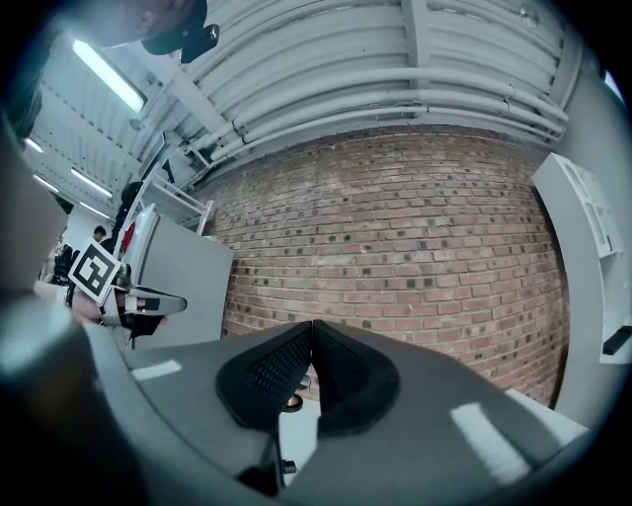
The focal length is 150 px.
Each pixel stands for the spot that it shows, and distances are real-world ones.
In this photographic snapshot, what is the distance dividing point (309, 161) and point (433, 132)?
99.5 centimetres

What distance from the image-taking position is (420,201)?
680 mm

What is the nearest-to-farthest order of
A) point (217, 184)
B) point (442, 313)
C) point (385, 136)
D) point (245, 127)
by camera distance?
point (442, 313) < point (385, 136) < point (245, 127) < point (217, 184)

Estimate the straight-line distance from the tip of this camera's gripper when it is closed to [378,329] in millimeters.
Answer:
623

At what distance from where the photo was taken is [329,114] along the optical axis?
906 millimetres

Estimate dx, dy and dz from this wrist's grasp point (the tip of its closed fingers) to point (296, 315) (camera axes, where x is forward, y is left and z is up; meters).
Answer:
(0.600, 0.077, -0.295)

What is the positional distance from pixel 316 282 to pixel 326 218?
1.165ft

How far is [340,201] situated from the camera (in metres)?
0.843

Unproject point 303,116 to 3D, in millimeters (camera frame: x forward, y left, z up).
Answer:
(918, 74, 986)

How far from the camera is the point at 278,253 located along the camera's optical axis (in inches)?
34.09

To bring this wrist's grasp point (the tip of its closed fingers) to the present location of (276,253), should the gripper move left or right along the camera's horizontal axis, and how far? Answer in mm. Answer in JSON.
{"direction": "left", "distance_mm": 210}

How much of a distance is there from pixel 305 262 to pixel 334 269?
160 mm

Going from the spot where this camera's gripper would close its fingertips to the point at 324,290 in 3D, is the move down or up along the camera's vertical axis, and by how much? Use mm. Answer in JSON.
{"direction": "down", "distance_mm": 159}

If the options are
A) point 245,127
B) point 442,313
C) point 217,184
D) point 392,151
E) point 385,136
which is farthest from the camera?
point 217,184

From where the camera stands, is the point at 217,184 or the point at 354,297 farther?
the point at 217,184

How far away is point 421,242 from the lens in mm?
620

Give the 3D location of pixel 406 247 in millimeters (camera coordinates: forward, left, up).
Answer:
(639, -439, -5)

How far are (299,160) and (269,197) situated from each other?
39.2cm

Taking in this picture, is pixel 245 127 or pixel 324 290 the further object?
pixel 245 127

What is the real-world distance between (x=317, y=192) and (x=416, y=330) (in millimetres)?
913

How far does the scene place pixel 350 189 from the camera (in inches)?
33.39

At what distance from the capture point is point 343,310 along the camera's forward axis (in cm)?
64.4

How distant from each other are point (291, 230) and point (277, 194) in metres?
0.352

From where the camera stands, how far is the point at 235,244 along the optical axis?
1.028 m

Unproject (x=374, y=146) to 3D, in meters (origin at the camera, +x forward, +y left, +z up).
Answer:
(0.903, -0.435, 0.708)

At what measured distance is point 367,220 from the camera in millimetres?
748

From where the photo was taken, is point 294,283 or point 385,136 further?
point 385,136
